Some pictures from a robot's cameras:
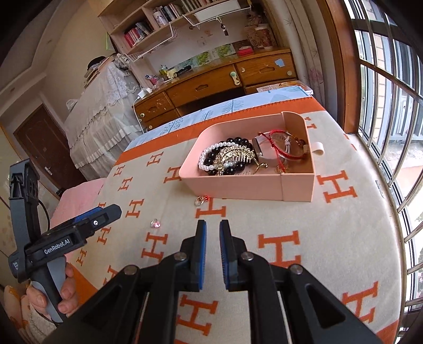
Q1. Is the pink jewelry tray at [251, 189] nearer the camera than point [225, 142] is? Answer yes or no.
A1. Yes.

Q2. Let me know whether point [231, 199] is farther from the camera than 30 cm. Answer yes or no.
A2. No.

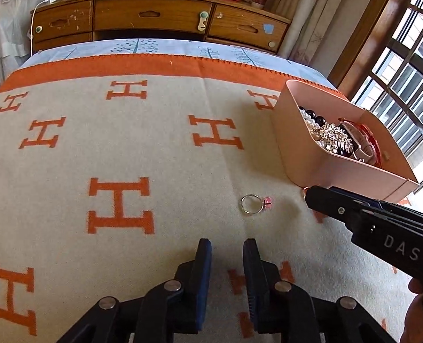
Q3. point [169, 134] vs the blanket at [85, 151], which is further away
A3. Point [169, 134].

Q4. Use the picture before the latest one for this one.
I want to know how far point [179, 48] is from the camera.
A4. 108.2 cm.

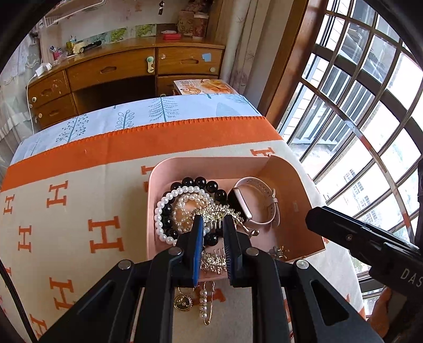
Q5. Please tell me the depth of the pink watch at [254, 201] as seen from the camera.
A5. 21.0 cm.

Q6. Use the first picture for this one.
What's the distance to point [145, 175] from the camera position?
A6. 36.8 cm.

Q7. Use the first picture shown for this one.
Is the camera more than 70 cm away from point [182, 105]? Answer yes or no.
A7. Yes.

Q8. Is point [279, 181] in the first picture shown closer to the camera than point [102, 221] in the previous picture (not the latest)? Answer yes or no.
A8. No.

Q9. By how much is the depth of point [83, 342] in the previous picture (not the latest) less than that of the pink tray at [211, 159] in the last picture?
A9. 14.7 cm.

